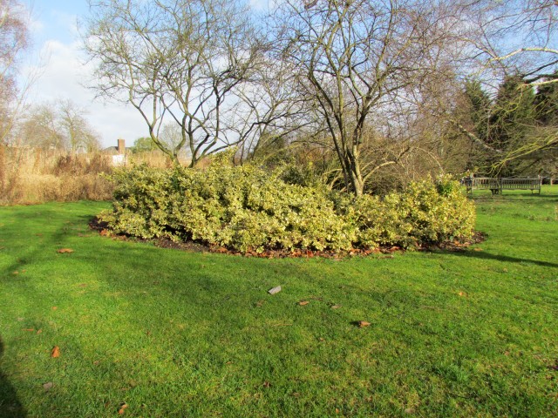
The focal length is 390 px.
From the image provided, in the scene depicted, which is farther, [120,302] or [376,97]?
[376,97]

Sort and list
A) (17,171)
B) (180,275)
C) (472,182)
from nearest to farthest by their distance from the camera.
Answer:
(180,275) → (17,171) → (472,182)

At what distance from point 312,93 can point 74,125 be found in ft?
138

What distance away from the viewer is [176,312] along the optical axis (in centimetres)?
417

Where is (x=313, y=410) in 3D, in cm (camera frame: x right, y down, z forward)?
(22, 131, 255)

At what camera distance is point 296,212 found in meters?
7.61

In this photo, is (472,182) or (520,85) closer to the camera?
(520,85)

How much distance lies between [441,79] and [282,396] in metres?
7.19

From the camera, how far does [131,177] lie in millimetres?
9820

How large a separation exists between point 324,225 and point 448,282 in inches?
101

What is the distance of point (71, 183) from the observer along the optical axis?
19062mm

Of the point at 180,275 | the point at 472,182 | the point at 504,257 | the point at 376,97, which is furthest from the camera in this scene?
the point at 472,182

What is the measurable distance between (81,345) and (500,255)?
22.0 feet

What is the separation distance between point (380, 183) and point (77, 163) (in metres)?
16.6

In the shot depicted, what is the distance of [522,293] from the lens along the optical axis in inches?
190

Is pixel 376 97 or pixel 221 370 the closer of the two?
pixel 221 370

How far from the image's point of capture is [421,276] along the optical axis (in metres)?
5.56

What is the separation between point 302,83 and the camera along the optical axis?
883cm

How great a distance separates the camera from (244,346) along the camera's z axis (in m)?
3.40

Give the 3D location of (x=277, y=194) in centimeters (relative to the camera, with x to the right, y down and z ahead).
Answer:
(-3, -29, 788)

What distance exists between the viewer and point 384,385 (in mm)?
2803

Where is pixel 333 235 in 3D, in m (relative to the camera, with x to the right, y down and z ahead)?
(1.02, 0.50, 7.34)

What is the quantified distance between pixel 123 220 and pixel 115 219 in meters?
0.42
